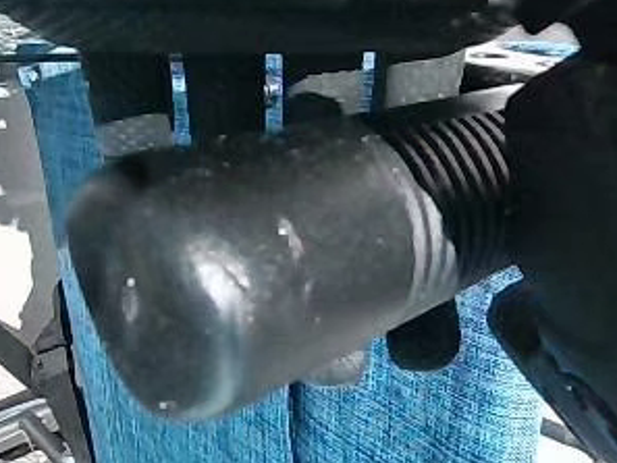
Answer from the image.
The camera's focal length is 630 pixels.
How far is pixel column 518, row 192 from me, looking through this camera? (in inches)
3.2 inches

How far is pixel column 354, row 131 from me, looking through this camera? (in inches)
3.0 inches

Tell me the distance from the viewpoint to pixel column 136, row 17. (in inches)
2.5 inches

